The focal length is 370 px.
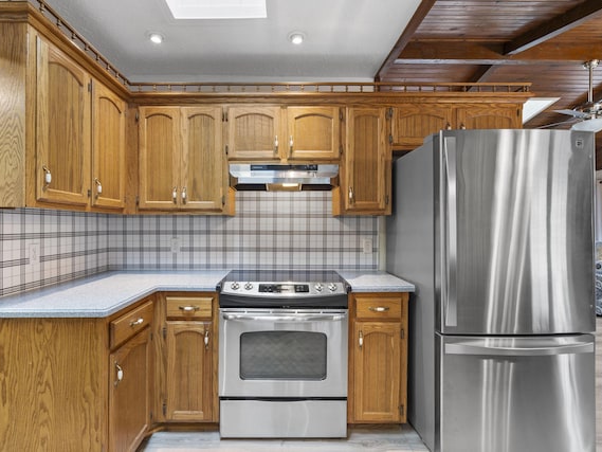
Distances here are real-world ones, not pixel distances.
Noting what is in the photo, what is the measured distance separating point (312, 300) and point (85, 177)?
1.47 meters

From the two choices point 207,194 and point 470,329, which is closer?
point 470,329

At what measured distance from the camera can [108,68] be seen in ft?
7.97

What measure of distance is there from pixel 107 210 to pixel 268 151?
1133 millimetres

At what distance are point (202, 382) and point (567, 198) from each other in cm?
230

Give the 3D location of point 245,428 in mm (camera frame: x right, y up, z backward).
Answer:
(-334, -1221, -2226)

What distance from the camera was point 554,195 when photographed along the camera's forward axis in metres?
1.98

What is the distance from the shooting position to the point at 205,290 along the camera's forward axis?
2.26 m

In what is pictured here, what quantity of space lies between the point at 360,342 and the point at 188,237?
1589mm

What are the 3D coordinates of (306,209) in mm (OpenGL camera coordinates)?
(40, 139, -3037)

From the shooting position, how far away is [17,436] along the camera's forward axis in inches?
62.2

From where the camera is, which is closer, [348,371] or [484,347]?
[484,347]

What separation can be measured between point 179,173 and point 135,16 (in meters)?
0.99

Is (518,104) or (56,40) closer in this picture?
(56,40)

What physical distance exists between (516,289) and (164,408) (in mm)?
2129

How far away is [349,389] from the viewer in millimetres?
2300

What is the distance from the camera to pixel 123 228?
2.97 meters

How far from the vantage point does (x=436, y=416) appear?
2030 mm

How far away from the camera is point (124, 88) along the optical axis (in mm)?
2454

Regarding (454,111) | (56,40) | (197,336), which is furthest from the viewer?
(454,111)

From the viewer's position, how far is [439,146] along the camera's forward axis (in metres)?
1.99

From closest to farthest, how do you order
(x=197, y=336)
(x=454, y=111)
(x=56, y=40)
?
(x=56, y=40), (x=197, y=336), (x=454, y=111)

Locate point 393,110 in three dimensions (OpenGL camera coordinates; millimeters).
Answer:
(656, 826, -2676)
